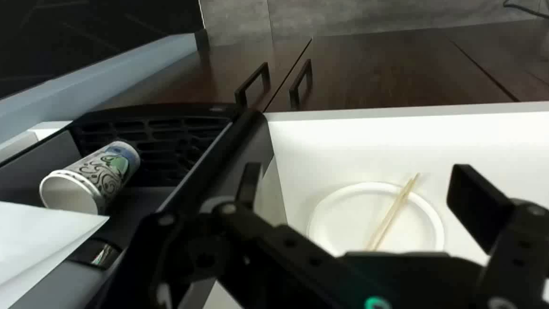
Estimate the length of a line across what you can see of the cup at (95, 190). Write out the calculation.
True size ≈ 8.0 cm
Edges: (81, 159), (105, 209)
Size in the image = √((105 − 81)² + (209 − 159)²) = 55 px
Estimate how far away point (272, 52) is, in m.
1.073
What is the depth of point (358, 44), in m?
1.074
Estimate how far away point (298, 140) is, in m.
0.554
